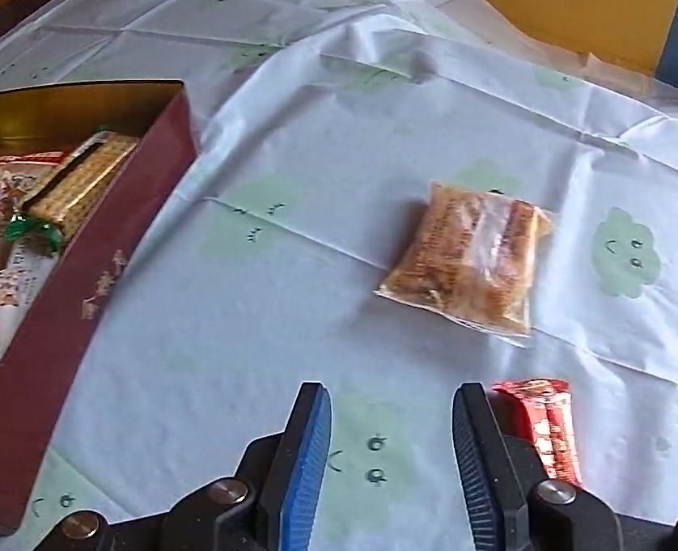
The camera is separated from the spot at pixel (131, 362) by 23 cm.
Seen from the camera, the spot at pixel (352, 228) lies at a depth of 27 cm.
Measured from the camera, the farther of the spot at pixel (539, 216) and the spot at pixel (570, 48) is the spot at pixel (570, 48).
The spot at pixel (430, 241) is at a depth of 24 cm.
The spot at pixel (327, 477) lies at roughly 20 cm from the camera.
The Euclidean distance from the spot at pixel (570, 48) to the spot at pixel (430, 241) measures 74 cm.
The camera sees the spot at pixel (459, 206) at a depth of 25 cm.
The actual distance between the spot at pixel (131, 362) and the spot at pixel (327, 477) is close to 11 cm.
